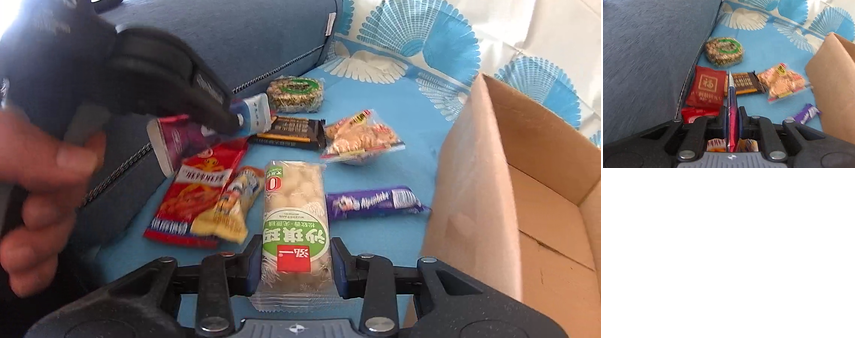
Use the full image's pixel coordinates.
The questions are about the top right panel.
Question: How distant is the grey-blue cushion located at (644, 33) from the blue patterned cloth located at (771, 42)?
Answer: approx. 0.388 metres

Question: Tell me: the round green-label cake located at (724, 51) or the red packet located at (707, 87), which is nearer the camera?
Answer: the red packet

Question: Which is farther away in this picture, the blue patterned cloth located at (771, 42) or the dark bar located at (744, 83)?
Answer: the blue patterned cloth

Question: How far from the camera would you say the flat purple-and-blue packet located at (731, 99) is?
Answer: approx. 0.136 metres

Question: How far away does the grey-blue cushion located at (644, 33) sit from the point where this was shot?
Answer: approx. 0.105 metres

